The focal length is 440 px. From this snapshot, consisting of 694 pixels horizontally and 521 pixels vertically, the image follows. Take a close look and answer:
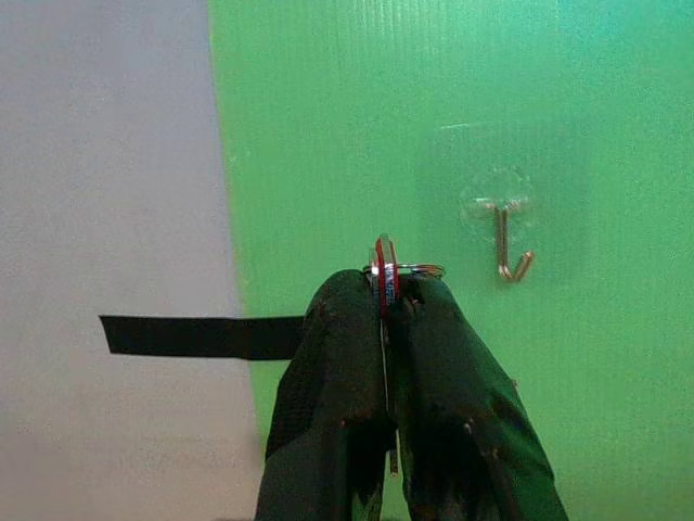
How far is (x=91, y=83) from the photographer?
0.167m

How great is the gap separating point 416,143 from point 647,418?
0.130m

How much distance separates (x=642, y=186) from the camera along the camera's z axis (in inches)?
5.69

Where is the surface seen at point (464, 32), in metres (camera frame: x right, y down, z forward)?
(0.037, -0.074, 0.144)

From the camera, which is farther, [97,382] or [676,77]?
[97,382]

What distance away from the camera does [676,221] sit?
145 millimetres

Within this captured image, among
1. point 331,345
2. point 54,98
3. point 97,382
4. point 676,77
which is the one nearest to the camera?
point 331,345

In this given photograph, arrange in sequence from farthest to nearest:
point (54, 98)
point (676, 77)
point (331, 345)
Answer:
point (54, 98) > point (676, 77) > point (331, 345)

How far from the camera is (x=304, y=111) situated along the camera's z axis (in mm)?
156

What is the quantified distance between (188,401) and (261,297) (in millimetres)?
60

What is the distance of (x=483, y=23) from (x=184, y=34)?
0.103 m

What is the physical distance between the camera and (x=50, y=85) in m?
0.169

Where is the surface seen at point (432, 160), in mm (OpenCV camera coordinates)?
(28, -34, 153)

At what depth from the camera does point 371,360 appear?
66 mm

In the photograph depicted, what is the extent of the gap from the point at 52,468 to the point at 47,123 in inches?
6.23

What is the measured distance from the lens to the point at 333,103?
0.154m

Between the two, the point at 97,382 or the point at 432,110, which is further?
the point at 97,382

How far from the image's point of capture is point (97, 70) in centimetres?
16.5

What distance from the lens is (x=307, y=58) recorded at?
152 millimetres

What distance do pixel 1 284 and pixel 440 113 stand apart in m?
0.197

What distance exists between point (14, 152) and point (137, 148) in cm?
5.4

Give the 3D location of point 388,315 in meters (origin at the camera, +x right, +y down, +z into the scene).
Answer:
(0.007, 0.011, 0.084)

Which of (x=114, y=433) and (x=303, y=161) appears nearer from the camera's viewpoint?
(x=303, y=161)
